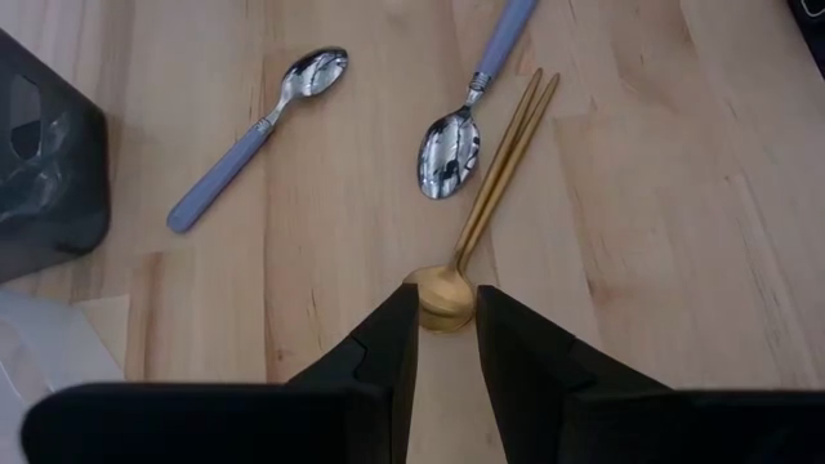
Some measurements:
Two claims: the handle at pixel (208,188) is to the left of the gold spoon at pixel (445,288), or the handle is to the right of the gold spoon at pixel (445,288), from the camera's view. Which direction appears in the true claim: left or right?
left
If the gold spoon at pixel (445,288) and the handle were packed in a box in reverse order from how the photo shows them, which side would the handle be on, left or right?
right
